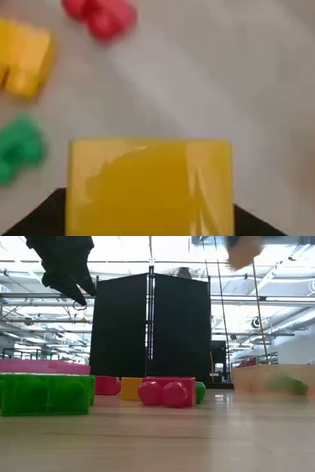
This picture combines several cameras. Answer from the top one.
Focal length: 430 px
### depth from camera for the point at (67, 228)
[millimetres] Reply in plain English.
The distance between the lens and the point at (67, 228) is 77 millimetres.

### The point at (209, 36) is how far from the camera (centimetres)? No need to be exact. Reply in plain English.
The distance between the lens and the point at (209, 36) is 39 centimetres.

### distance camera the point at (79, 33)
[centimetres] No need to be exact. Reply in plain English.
Along the camera's viewing axis, the point at (79, 33) is 39 centimetres out.

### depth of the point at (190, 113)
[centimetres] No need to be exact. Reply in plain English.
Along the camera's viewing axis, the point at (190, 113) is 39 centimetres out.

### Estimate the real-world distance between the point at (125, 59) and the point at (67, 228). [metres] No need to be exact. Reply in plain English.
Between the point at (125, 59) and the point at (67, 228), the distance is 0.32 metres.

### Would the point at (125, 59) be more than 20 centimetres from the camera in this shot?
Yes

